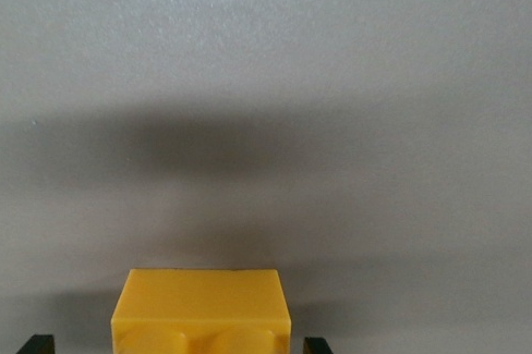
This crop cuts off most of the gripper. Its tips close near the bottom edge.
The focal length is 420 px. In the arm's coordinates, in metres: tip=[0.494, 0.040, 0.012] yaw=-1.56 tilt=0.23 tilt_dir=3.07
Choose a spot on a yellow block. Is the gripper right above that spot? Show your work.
Yellow block: pixel (193, 329)
Spot straight below the gripper: (180, 346)
Error right in the image ≈ 0.006 m
Error up in the image ≈ 0.019 m
Image right, in the arm's axes = (cos(yaw), sin(yaw)) = (cos(-1.56), sin(-1.56)) = (0.011, -1.000)
Image up, in the arm's axes = (-sin(yaw), cos(yaw)) = (1.000, 0.011)
Move = error right * image right + error up * image up = 0.006 * (0.011, -1.000) + 0.019 * (1.000, 0.011) = (0.019, -0.006) m
Goal = tip + move = (0.494, 0.040) + (0.019, -0.006) = (0.513, 0.034) m
Distance to move = sqrt(0.019^2 + (-0.006)^2) = 0.01992 m
Lined up (within 0.02 m)? 0.01992 < 0.02, so yes
